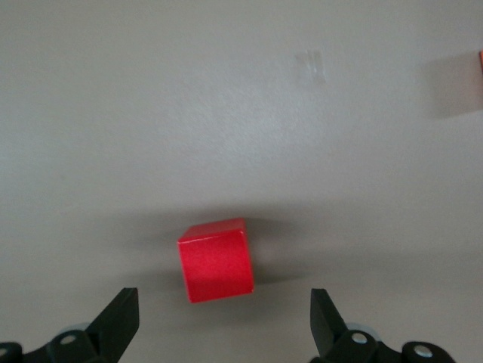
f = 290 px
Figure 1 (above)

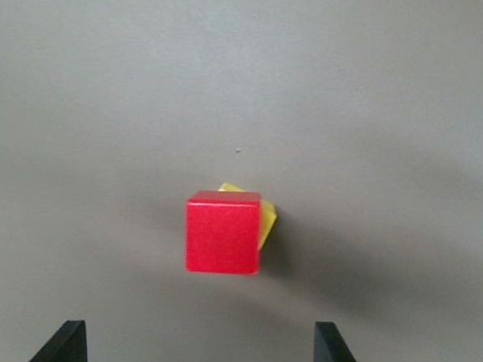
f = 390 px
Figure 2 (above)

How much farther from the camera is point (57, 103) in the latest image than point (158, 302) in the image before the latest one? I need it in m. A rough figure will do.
0.09 m.
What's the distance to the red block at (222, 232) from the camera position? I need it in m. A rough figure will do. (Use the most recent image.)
About 0.25 m.
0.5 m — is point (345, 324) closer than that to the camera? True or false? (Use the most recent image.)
True.
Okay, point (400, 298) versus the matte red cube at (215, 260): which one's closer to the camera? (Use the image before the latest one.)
The matte red cube at (215, 260).
